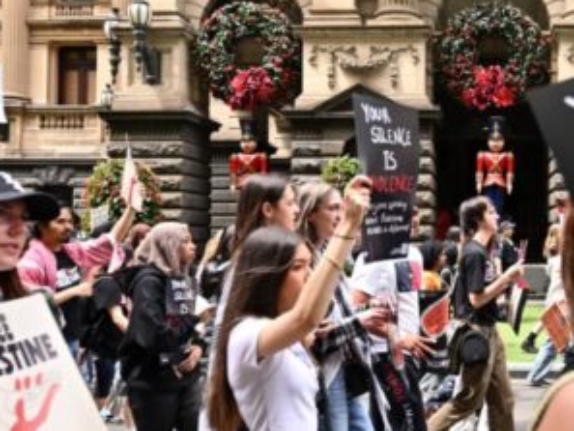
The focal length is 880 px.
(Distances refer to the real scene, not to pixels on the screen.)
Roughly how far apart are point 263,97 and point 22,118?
1255 cm

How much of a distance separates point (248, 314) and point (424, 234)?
55.7 feet

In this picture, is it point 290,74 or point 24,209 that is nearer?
point 24,209

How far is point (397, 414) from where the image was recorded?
17.2 ft

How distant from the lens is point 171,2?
2268 centimetres

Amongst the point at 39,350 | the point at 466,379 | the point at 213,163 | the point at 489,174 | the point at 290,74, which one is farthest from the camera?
the point at 213,163

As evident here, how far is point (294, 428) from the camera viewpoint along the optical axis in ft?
10.8

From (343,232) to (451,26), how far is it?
18182 mm

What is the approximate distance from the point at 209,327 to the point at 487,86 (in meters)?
14.0

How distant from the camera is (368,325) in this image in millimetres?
4289

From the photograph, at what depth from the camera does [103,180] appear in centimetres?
1992

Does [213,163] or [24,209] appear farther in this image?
[213,163]

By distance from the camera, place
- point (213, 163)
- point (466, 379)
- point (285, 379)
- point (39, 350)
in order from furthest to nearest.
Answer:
1. point (213, 163)
2. point (466, 379)
3. point (285, 379)
4. point (39, 350)

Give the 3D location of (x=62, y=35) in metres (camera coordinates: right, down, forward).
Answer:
(-7.28, -5.98, 32.27)

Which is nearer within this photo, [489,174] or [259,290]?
[259,290]

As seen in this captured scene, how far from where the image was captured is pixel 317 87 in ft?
69.3

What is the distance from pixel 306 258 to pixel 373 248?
2244 millimetres

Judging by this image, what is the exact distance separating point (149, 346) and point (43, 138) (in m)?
26.2

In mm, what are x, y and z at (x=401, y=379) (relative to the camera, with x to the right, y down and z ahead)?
(691, 1004, 5315)

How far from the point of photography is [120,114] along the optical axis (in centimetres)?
2285

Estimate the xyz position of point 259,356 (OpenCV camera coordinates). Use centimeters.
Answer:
(-9, 51, 321)

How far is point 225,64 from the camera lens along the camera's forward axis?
68.9ft

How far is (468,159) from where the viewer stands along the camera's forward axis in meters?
26.3
